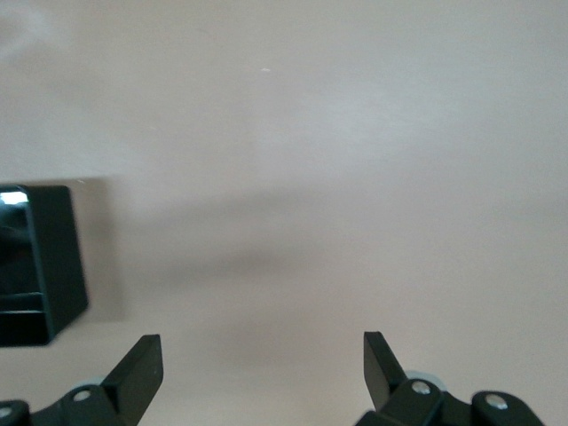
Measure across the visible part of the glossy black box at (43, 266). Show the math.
True size: about 23.7 cm
Endpoints: (43, 186), (43, 343)
Apparent size = 343 - 186 = 157 px
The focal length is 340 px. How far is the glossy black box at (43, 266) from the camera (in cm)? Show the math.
Distance = focal length * true size / apparent size = 340 * 23.7 / 157 = 51.3 cm
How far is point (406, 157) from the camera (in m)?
0.51
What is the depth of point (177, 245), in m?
0.57
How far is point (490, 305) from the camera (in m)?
0.54
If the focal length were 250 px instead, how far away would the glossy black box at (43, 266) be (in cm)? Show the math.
Distance = focal length * true size / apparent size = 250 * 23.7 / 157 = 37.7 cm
